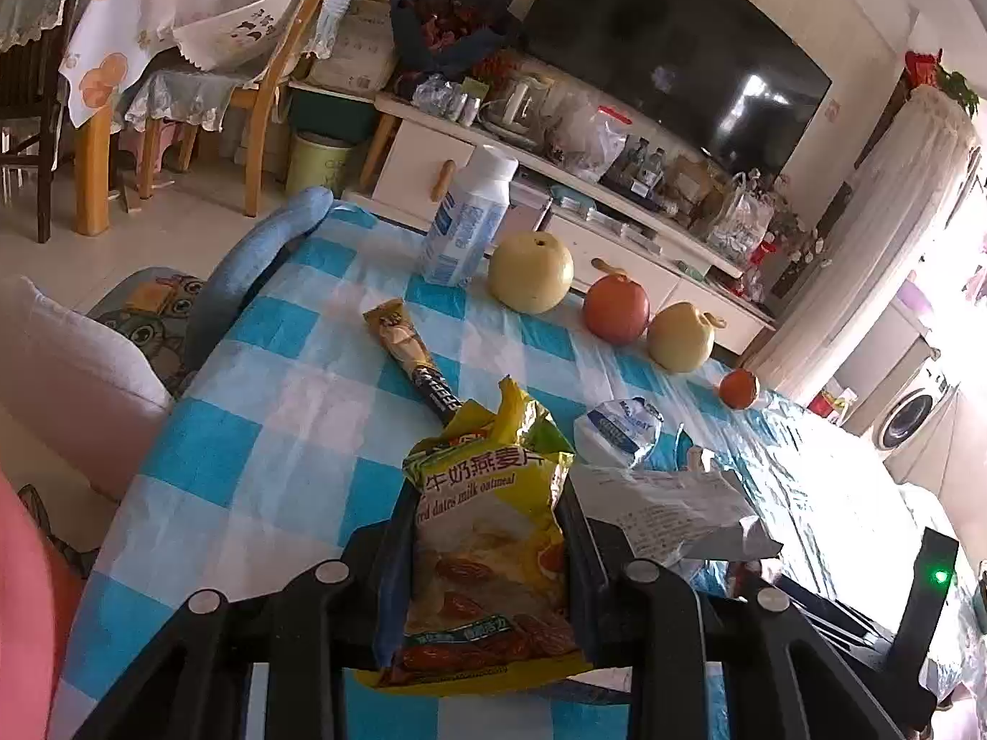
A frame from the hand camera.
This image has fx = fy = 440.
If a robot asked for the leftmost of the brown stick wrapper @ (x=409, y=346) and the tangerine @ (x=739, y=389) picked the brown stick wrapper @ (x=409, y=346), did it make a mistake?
no
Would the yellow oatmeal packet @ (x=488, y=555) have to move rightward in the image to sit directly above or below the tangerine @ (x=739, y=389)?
yes
